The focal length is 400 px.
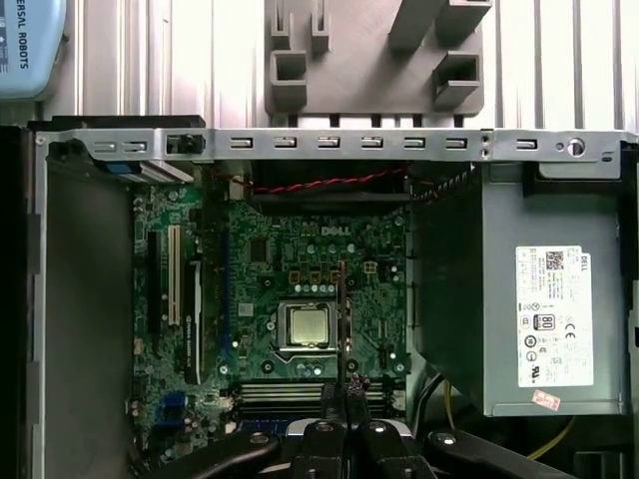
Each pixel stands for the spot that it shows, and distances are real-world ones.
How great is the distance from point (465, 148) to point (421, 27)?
0.193 m

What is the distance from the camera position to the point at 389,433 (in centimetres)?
10.9

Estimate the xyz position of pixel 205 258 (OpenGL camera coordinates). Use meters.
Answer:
(-0.082, -0.010, -0.286)

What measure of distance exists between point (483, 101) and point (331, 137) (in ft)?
0.795

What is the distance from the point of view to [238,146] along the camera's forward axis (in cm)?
19.9

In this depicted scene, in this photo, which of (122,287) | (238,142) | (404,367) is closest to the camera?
(238,142)

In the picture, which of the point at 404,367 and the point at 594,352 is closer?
the point at 594,352

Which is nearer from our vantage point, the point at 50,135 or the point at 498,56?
the point at 50,135

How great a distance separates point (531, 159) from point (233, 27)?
30.1 cm

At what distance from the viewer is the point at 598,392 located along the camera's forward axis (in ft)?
0.711

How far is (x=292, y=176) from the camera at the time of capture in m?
0.219

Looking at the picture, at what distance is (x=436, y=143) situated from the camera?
20.3cm

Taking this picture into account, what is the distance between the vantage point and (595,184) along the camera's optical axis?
20.8 centimetres

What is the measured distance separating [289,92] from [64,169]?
187mm

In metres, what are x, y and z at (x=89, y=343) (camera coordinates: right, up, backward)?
(-0.157, -0.068, -0.269)

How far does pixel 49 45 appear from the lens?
13.16 inches

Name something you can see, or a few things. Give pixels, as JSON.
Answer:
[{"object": "ram", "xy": [343, 318]}]

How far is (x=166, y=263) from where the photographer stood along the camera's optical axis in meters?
0.347
